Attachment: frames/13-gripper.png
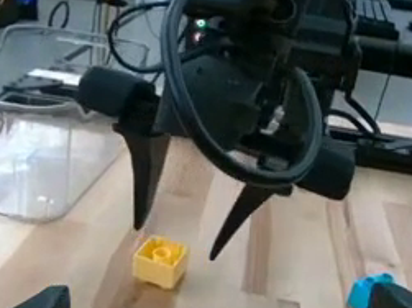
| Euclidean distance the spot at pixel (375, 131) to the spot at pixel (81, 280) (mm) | 416 |
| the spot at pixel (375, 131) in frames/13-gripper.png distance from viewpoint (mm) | 648 |
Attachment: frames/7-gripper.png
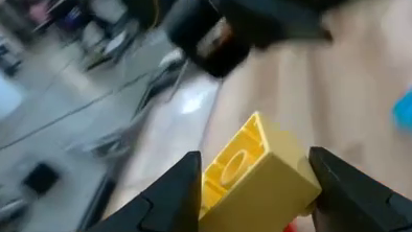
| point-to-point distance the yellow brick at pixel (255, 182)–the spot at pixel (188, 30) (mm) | 164 |
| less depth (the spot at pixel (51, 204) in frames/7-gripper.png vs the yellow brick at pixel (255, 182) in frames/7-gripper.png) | yellow brick at pixel (255, 182) in frames/7-gripper.png |
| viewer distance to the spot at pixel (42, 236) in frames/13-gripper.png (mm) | 419 |
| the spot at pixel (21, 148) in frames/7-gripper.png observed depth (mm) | 3919 |
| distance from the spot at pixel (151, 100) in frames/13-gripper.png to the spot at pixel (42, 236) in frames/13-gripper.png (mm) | 153 |
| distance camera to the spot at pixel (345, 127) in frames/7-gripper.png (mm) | 334 |
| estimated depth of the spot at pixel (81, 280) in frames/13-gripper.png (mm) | 374 |
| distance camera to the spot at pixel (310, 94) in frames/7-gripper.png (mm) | 405 |
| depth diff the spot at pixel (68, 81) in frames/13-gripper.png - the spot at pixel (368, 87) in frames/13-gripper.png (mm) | -321 |
